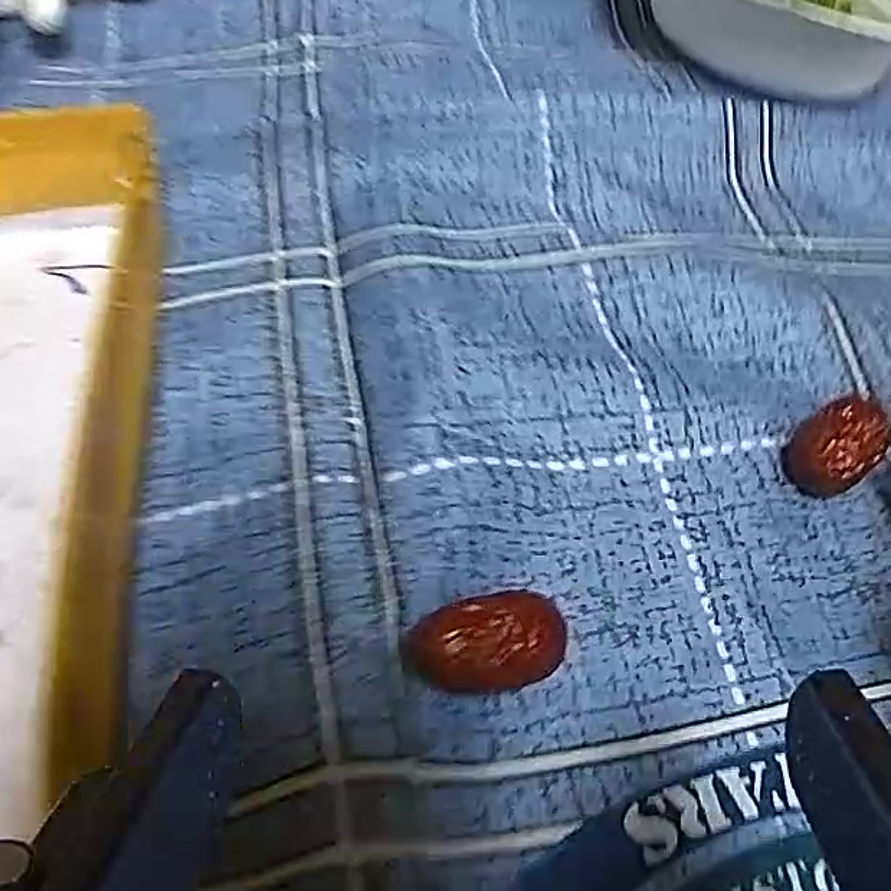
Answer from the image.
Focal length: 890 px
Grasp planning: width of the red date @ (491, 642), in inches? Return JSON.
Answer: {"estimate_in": 0.7}
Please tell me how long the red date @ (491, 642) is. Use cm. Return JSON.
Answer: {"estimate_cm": 3.0}
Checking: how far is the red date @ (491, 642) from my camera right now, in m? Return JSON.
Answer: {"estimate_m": 0.159}
